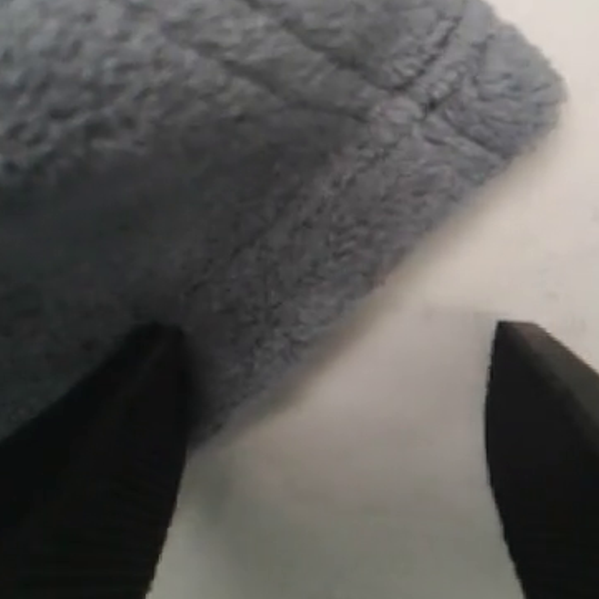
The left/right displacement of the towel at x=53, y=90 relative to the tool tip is 3 centimeters to the left.
